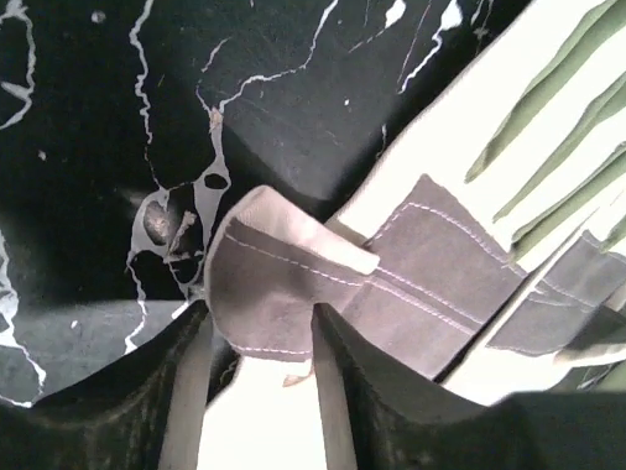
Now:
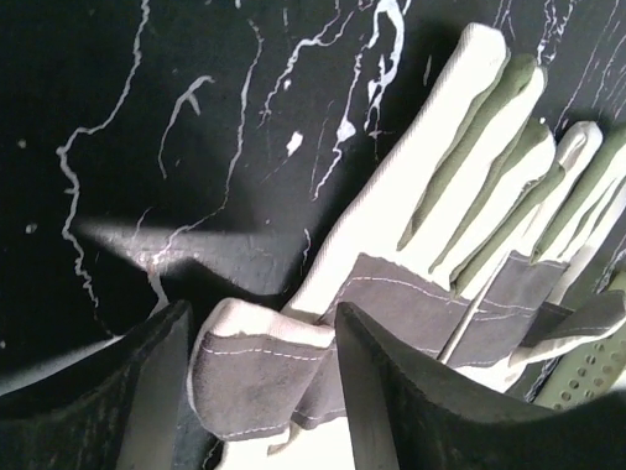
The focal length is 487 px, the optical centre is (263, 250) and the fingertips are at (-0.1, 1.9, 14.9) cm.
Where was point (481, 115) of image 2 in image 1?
[592, 35]
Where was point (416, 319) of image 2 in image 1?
[466, 277]
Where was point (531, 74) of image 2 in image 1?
out of view
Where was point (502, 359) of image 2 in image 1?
[548, 353]
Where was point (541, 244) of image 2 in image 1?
[618, 230]
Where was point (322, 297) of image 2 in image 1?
[372, 217]
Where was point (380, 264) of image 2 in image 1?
[442, 194]
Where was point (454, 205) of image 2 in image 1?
[536, 146]
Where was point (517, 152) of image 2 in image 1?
[620, 97]
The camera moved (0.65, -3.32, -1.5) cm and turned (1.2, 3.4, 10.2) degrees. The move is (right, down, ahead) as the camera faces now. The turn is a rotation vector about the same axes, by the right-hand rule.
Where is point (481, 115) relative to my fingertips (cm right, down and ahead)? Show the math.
Match in image 1: (592, 35)
Lens distortion: small
Without the rotation = (592, 35) rotated by (-1.2, -3.4, -10.2) degrees = (509, 4)
Shift in y = 4 - 115 = -111 px
Pixels from centre = 4 - 250 = -246 px
Depth = (focal length · move down - pixels from centre · move ahead) / shift = (487 · (-3.32) - (-246) · (-1.5)) / (-111) = (-1616.84 - 369) / (-111) = -1985.84 / (-111) = 17.9 cm
Right of the camera = (x - centre x) · depth / focal length = (481 - 263) · 17.9 / 487 = 8.0 cm
Down from the camera = (y - centre y) · depth / focal length = (115 - 250) · 17.9 / 487 = -5.0 cm
Offset = (right, down, depth) - fingertips = (8.0, -5.0, 17.9) - (-0.1, 1.9, 14.9) = (8.1, -6.9, 3.0) cm
Between the fingers? no
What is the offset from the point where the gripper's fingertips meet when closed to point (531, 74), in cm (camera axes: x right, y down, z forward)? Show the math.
Match in image 1: out of view, so can't triangulate
Depth ≈ 17.0 cm
Right of the camera ≈ 9.5 cm
Down from the camera ≈ -6.2 cm
Offset = (right, down, depth) - fingertips = (9.5, -6.2, 17.0) - (-0.1, 1.9, 14.9) = (9.6, -8.1, 2.1) cm
Between the fingers? no
